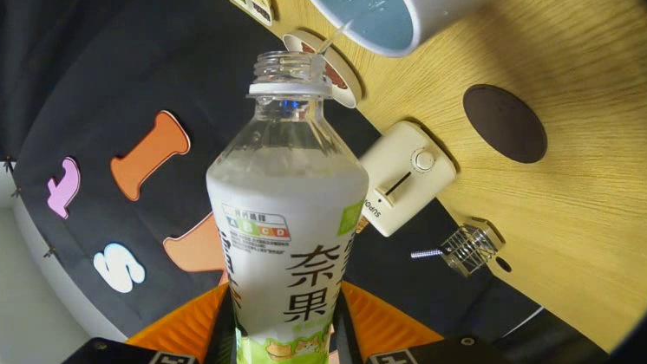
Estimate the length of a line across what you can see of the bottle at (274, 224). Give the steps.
Actual size ≈ 4.8 cm
Edge pixels: (219, 233), (361, 210)
Size in the image = √((361 - 219)² + (233 - 210)²) = 144 px
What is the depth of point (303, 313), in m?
0.10
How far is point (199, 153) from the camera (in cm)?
67.3
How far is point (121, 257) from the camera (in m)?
0.76
